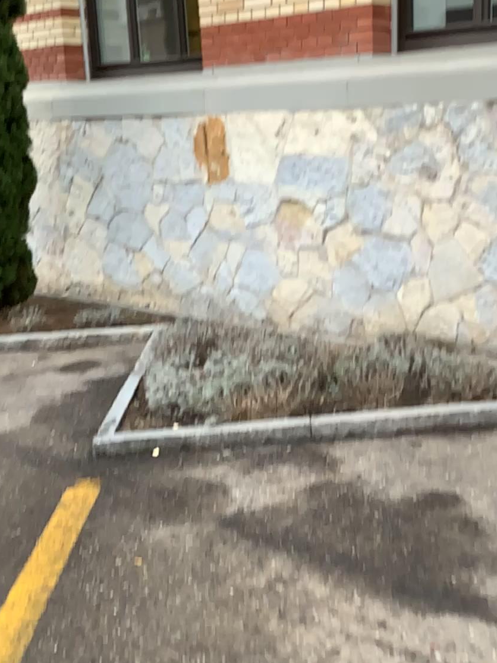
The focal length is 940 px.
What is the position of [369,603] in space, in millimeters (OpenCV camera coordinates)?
(364, 819, 2847)

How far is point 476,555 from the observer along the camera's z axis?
3.11 meters

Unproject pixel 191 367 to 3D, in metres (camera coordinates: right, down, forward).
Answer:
(-0.29, 0.18, 4.86)

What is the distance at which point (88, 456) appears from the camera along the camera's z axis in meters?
4.39

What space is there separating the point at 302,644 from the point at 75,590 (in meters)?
0.86

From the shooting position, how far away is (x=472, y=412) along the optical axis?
4.39 meters

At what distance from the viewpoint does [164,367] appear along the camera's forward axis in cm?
490

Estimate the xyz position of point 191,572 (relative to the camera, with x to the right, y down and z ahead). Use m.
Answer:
(-0.19, 0.80, 3.16)

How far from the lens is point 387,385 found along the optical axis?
464 cm

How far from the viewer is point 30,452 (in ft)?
14.8

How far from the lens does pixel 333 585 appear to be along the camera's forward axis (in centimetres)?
297

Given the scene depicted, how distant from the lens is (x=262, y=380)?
4704 millimetres

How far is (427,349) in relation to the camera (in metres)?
4.74
